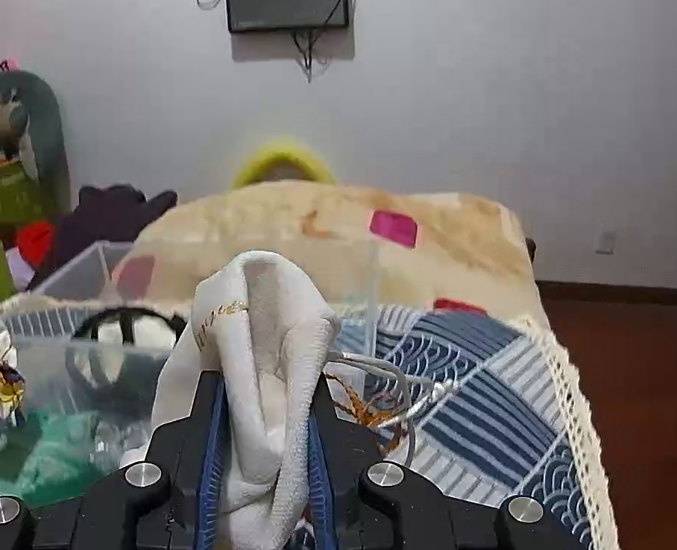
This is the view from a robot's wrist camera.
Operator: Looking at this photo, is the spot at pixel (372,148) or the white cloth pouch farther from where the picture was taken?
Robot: The spot at pixel (372,148)
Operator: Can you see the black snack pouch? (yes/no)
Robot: No
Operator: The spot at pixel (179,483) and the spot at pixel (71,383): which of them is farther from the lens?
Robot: The spot at pixel (71,383)
